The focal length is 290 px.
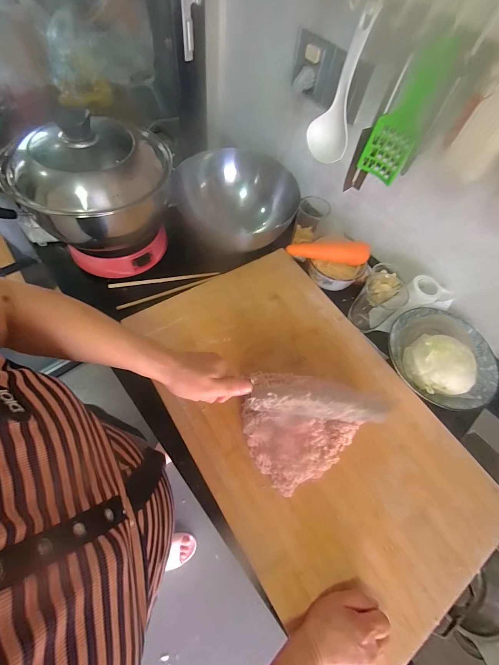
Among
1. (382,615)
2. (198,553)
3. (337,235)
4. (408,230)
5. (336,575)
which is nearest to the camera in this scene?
(382,615)

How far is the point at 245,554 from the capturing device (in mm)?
410

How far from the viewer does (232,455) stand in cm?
46.7

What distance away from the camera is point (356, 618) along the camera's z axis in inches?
13.84

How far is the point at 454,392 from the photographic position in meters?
0.49

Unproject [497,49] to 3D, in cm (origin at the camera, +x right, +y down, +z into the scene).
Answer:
(27.0, -30.8, 31.6)

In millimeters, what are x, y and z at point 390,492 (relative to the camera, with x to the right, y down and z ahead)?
(219, 250, 451)

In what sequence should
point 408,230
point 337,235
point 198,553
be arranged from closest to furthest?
point 408,230 → point 337,235 → point 198,553

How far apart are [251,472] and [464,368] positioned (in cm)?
38.3

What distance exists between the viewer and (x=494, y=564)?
55.9cm

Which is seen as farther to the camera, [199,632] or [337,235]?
[199,632]

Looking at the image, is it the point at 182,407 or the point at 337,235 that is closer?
the point at 182,407

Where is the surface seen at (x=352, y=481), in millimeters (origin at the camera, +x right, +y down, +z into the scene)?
(163, 236, 458)

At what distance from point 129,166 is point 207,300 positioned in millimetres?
263

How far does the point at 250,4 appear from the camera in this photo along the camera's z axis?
627 millimetres

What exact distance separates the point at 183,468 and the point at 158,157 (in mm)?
549

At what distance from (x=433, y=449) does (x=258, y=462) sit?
294mm

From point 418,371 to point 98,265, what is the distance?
2.100 feet

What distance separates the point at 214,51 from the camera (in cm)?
71.7

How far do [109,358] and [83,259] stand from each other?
0.34 metres

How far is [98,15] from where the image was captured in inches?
50.70

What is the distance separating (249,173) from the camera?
25.14 inches
